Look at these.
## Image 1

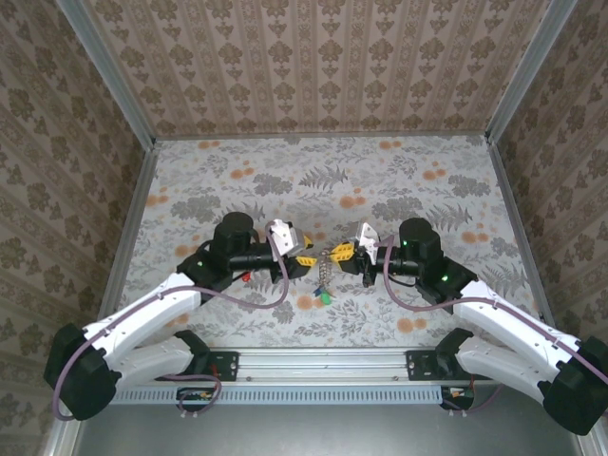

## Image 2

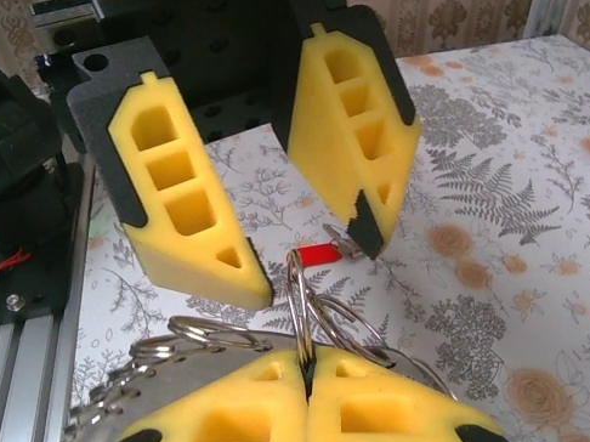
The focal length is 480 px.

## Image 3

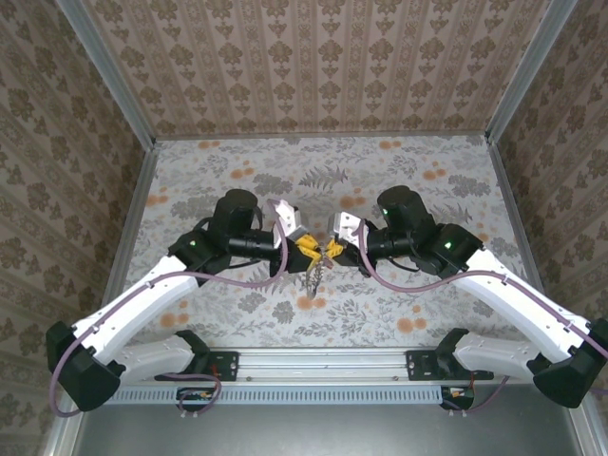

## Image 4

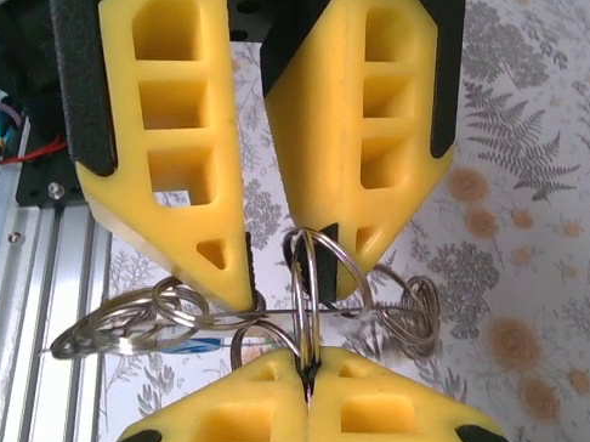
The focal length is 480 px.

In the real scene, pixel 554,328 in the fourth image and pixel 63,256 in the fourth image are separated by 40 cm, point to point.
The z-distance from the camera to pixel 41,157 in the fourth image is 43 cm.
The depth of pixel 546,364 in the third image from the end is 34 cm.
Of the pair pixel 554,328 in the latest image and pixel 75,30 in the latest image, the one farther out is pixel 554,328 in the latest image.
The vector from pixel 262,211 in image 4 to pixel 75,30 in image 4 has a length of 35 cm.
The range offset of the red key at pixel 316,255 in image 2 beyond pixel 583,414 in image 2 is 11 cm.
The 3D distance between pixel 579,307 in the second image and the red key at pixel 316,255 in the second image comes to 21 cm.
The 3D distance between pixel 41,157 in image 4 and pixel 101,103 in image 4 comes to 41 cm.
